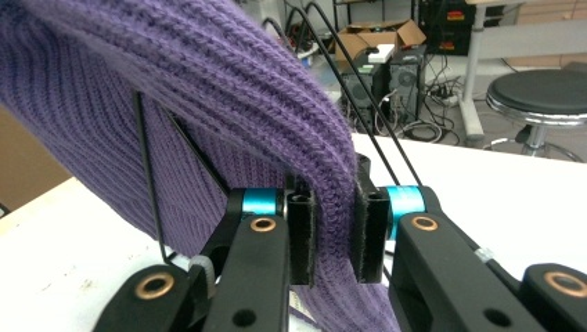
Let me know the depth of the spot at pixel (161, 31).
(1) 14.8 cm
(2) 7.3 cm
(2)
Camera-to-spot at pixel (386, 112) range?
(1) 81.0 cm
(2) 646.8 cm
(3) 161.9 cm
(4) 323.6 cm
(3)
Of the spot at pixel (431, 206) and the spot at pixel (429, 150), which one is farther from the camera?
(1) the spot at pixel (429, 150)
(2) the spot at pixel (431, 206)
(1)
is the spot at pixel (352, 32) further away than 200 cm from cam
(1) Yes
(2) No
(1)
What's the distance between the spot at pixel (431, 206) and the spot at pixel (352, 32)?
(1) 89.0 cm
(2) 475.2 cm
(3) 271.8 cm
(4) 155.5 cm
(3)
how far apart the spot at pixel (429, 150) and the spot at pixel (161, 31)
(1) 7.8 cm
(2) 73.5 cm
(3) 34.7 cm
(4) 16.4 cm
(3)
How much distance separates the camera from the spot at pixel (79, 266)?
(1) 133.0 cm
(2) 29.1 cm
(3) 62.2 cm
(2)
